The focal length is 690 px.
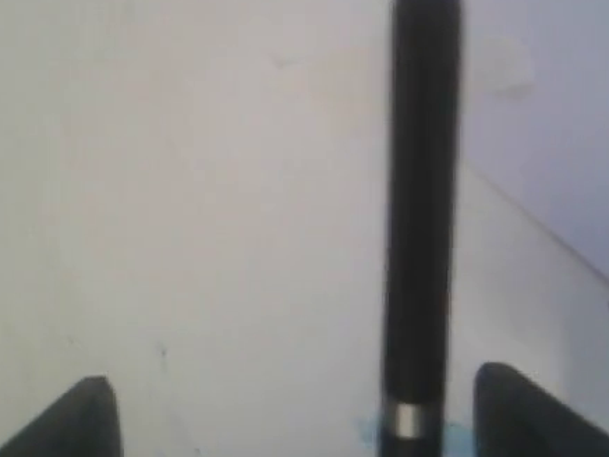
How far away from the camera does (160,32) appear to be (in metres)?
0.210

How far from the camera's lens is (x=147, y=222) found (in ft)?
0.764

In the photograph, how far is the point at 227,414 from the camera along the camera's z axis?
0.215 m

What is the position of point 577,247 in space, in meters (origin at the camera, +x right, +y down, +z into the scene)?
(0.050, 0.003, 0.127)

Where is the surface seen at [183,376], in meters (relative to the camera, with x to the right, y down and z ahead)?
(-0.041, 0.050, 0.231)

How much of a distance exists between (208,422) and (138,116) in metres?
0.103

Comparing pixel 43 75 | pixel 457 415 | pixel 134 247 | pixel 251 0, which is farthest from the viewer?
pixel 43 75

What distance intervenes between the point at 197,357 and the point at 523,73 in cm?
14.0

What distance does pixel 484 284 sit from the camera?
0.467 ft

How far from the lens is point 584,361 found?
130 mm

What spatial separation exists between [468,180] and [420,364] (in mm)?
44

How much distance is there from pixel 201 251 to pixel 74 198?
84mm

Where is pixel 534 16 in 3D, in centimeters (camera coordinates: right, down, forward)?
(4.1, -3.8, 12.6)

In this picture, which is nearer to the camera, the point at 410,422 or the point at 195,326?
the point at 410,422

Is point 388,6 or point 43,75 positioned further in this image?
point 43,75

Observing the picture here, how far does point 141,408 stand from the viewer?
25.6 cm

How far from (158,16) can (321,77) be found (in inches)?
2.81

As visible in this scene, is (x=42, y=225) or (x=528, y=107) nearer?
(x=528, y=107)

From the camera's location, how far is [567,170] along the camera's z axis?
0.126 m

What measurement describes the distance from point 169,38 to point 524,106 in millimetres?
117

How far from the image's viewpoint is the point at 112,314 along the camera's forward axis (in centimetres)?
26.1

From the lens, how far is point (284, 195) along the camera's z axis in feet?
0.594

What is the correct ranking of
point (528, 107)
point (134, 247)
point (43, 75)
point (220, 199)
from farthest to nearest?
point (43, 75) → point (134, 247) → point (220, 199) → point (528, 107)
